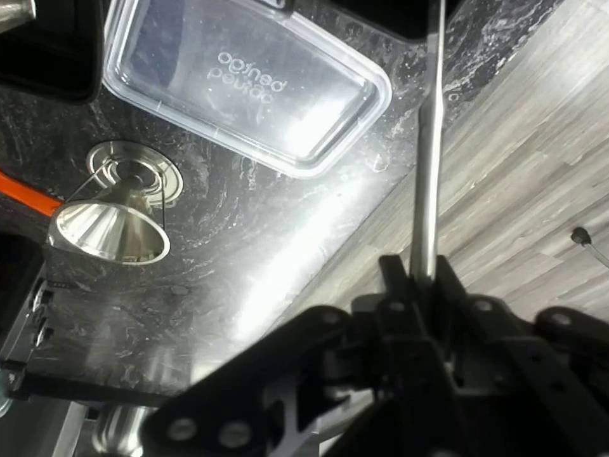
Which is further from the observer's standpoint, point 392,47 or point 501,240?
point 501,240

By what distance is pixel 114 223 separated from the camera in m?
0.483

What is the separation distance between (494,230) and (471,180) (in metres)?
0.378

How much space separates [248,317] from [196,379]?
1.242 feet

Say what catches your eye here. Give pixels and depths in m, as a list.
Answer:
- knife (427, 191): 0.141 m
- steel funnel (109, 231): 0.488 m

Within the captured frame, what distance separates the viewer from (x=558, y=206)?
71.83 inches

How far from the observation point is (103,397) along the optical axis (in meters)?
1.169

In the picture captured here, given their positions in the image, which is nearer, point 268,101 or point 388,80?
point 388,80

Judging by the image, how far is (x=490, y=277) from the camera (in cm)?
233.1

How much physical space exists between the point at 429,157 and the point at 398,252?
2115mm

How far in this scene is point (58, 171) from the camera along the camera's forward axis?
53.2cm

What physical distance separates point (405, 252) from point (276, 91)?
1873mm

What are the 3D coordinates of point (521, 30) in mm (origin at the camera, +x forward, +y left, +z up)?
(346, -165, 151)

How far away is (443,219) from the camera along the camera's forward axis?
77.34 inches

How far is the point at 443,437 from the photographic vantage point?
2.81 inches

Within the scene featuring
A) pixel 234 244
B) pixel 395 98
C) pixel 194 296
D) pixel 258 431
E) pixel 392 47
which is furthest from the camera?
pixel 194 296

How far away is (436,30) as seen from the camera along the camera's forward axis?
0.137m

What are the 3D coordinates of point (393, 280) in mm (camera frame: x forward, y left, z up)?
(146, -28, -16)
